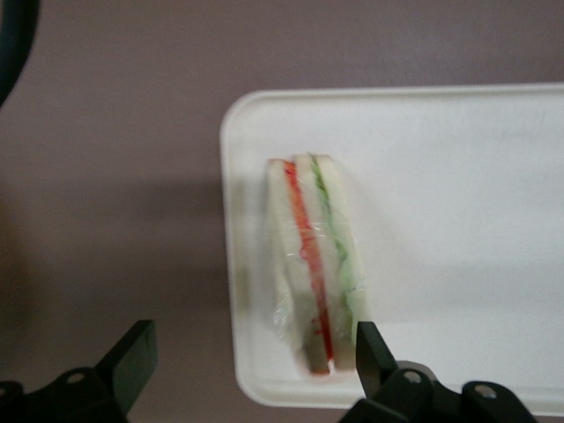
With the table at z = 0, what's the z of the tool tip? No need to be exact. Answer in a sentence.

I'd estimate 12cm.

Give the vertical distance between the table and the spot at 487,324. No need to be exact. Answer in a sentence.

Its height is 0cm.

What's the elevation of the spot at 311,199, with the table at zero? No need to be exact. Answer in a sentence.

Its height is 8cm.

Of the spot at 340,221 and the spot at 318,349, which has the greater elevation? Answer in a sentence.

It's the spot at 318,349.

